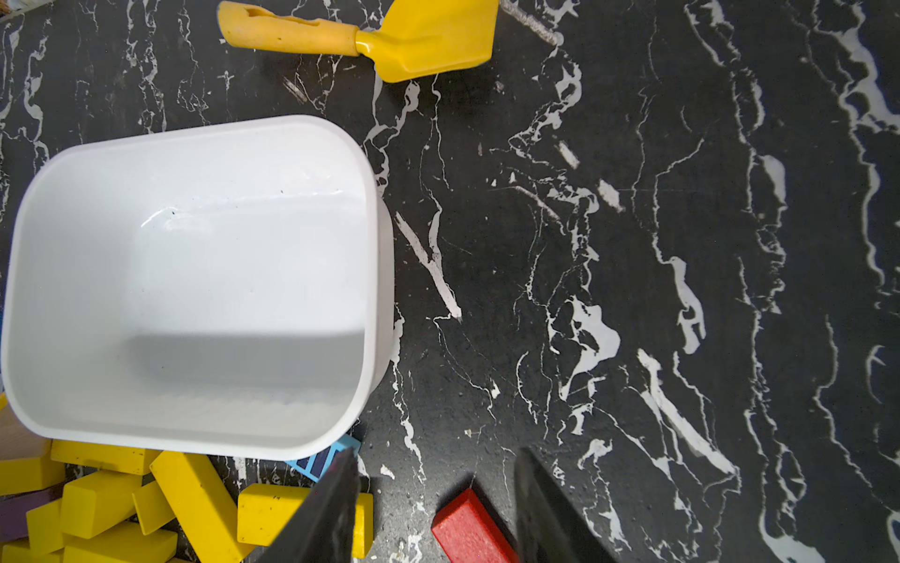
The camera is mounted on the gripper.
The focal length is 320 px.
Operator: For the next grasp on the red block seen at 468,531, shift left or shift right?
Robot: right
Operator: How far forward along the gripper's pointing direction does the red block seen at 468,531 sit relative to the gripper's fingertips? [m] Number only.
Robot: 0.041
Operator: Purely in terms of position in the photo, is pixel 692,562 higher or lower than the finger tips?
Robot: lower
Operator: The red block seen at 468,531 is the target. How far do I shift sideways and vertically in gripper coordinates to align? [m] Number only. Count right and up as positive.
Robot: [0.017, -0.110]
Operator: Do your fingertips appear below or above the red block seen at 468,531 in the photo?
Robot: above
